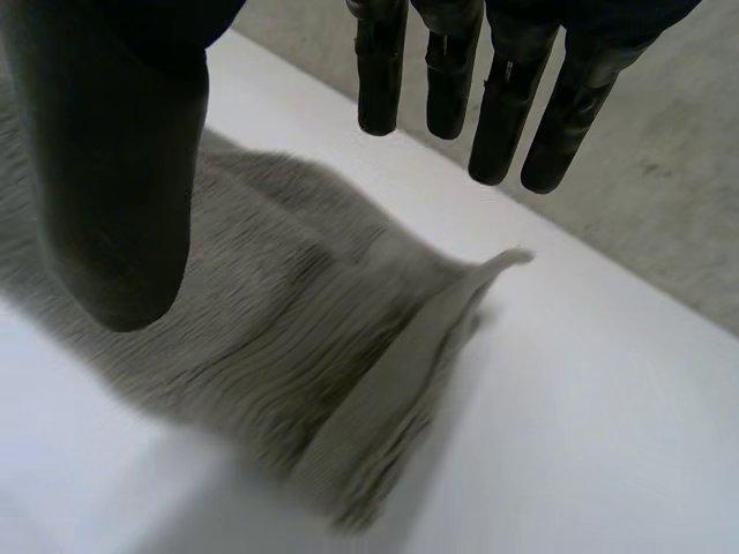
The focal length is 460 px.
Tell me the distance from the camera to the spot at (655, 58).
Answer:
It's 45.5 centimetres away.
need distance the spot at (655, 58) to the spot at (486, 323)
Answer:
About 33.5 centimetres, straight-line.
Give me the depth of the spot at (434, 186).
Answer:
The spot at (434, 186) sits about 51.0 centimetres away.
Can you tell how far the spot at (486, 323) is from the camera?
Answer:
Estimated at 36.8 centimetres.
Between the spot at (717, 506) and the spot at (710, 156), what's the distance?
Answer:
That's roughly 33.5 centimetres.
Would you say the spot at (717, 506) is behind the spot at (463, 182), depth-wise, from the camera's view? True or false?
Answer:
false
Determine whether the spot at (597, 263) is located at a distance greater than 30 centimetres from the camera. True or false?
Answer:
true
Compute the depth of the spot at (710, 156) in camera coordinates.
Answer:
The camera is 46.2 centimetres from the spot at (710, 156).
